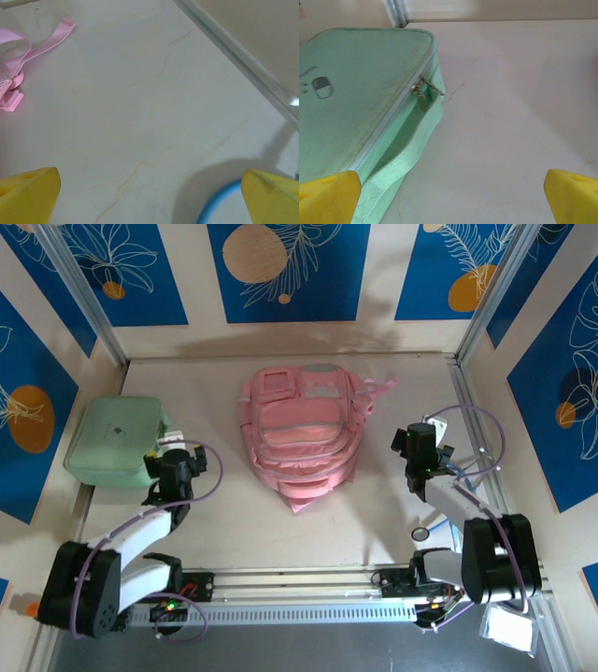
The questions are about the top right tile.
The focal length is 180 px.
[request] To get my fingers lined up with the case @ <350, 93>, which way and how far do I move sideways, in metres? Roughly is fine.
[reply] 0.10 m left
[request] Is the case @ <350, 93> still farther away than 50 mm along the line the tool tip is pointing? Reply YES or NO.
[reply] YES
